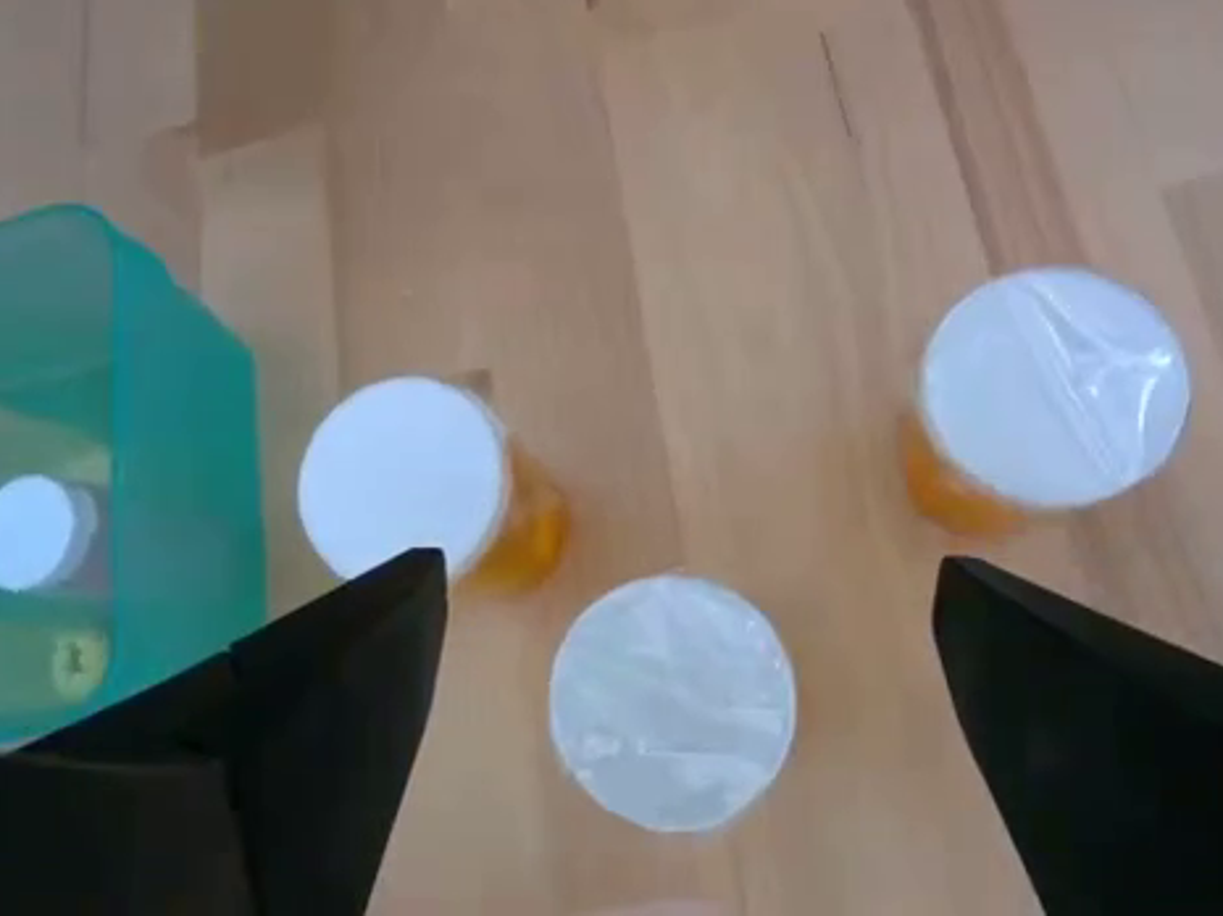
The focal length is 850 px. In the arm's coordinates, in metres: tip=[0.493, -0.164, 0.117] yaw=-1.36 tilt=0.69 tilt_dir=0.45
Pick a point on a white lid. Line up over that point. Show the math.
White lid: pixel (406, 483)
Where the gripper would land: (725, 638)
Gap right in the image ≈ -0.065 m
Gap up in the image ≈ 0.034 m
Image right, in the arm's axes = (cos(yaw), sin(yaw)) = (cos(-1.36), sin(-1.36)) = (0.209, -0.978)
Image up, in the arm's axes = (-sin(yaw), cos(yaw)) = (0.978, 0.209)
Move = gap right · image right + gap up · image up = -0.065 · (0.209, -0.978) + 0.034 · (0.978, 0.209) = (0.020, 0.071) m
Target = tip + move = (0.493, -0.164) + (0.020, 0.071) = (0.513, -0.093) m
Distance to move = √(0.020² + 0.071²) = 0.074 m
Lined up before the move (within 0.02 m)? 0.074 ≥ 0.02, so no
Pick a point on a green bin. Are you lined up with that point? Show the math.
Green bin: pixel (17, 364)
Where the gripper would land: (725, 638)
Gap right in the image ≈ -0.225 m
Gap up in the image ≈ 0.096 m
Image right, in the arm's axes = (cos(yaw), sin(yaw)) = (cos(-1.36), sin(-1.36)) = (0.209, -0.978)
Image up, in the arm's axes = (-sin(yaw), cos(yaw)) = (0.978, 0.209)
Move = gap right · image right + gap up · image up = -0.225 · (0.209, -0.978) + 0.096 · (0.978, 0.209) = (0.047, 0.240) m
Target = tip + move = (0.493, -0.164) + (0.047, 0.240) = (0.540, 0.076) m
Distance to move = √(0.047² + 0.240²) = 0.245 m
Lined up (within 0.02 m)? 0.245 ≥ 0.02, so no
